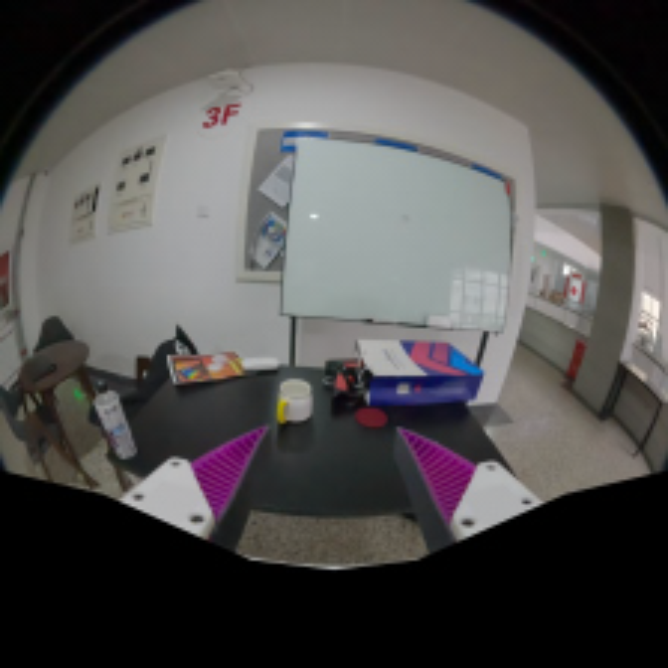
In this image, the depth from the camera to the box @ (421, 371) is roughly 0.79 meters.
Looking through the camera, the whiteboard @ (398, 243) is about 1.14 meters away.
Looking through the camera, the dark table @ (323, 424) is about 0.65 meters away.
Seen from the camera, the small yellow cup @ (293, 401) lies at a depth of 0.62 meters.
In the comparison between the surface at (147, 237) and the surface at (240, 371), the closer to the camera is the surface at (240, 371).
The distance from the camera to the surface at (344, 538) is 0.96 meters.
